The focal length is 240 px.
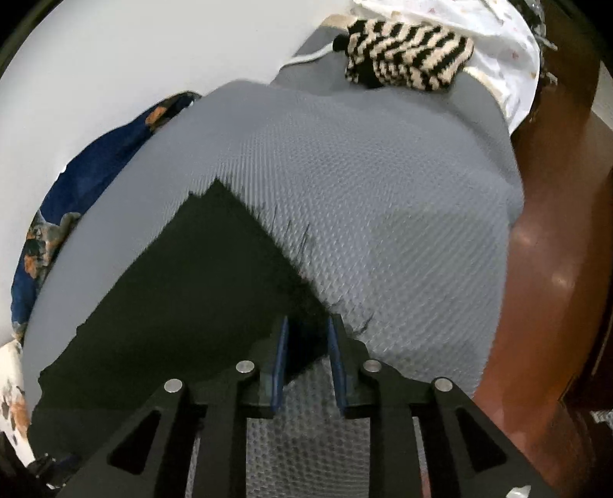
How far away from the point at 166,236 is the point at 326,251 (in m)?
0.169

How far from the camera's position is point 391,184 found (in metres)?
0.176

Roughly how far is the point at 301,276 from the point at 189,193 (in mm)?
177

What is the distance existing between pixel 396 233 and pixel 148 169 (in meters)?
0.390

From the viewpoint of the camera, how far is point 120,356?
0.166 m

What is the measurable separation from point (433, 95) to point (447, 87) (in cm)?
3.4

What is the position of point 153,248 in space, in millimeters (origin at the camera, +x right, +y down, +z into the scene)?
(-163, -3, 218)

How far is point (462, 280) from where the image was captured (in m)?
0.129

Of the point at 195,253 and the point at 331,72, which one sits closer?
the point at 195,253

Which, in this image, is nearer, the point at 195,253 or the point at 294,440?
the point at 294,440

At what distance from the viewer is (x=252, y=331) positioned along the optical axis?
144mm

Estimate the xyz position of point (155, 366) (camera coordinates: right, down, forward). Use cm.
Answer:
(-12.6, 9.6, 15.1)

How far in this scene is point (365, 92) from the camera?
0.399m

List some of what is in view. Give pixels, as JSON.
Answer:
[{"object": "plain white wall", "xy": [113, 67]}]

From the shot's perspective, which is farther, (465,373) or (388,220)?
(388,220)

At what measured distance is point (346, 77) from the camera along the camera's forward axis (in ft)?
1.391

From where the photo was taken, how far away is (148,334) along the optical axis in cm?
16.9

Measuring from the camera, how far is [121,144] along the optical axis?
0.371 metres
